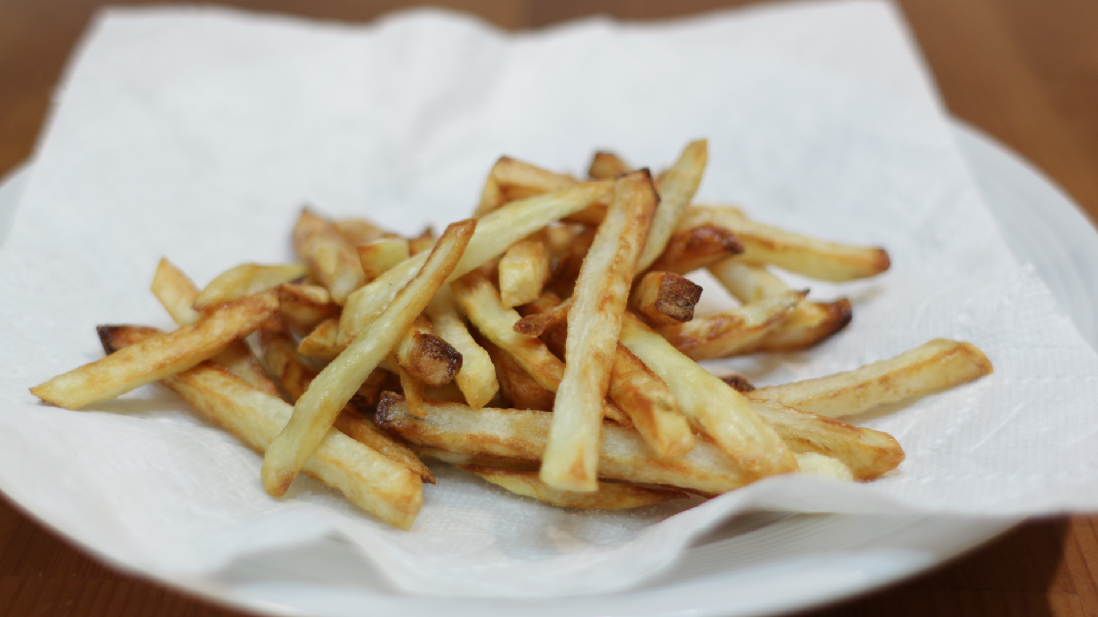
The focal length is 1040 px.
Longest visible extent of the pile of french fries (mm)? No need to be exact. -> 207 millimetres.
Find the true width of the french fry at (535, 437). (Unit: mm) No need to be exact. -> 11 millimetres.
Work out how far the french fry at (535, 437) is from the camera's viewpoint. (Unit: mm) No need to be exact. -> 216 millimetres.
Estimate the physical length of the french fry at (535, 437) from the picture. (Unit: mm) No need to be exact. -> 79 millimetres.
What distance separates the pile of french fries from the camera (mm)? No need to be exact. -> 221 millimetres.
